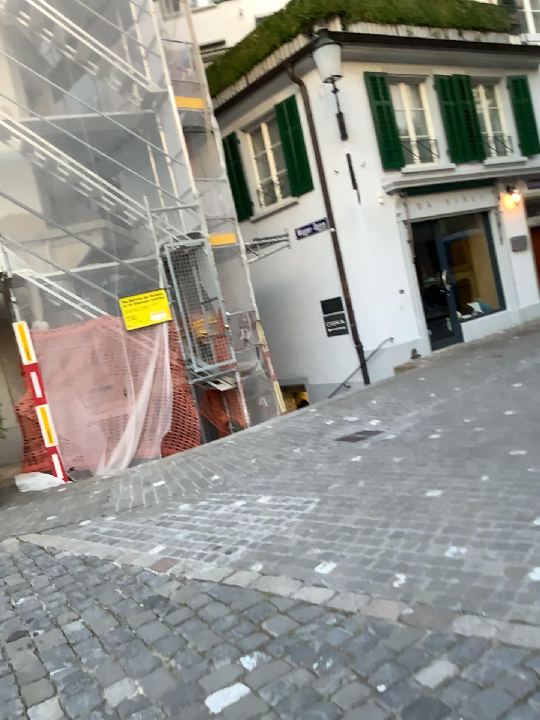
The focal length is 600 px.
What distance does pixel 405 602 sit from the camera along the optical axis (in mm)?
2666

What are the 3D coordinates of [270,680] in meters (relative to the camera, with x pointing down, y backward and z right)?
(1.28, -2.32, 0.01)

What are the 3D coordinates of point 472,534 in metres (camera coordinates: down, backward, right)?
(0.96, -3.16, 1.08)

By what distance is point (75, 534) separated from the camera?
190 inches

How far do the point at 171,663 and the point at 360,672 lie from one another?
84 centimetres

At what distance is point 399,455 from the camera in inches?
193

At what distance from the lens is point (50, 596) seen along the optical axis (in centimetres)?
364

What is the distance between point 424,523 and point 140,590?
5.53 ft

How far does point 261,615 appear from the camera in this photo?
2840 mm

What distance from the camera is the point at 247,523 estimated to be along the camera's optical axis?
4.15m

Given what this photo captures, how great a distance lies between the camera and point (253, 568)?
3395 mm

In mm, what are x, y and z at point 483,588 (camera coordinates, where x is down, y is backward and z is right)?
(1036, -2625, 945)

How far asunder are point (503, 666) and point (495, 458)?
2.40m

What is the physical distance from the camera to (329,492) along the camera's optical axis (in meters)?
4.41

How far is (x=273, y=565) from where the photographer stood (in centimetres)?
337
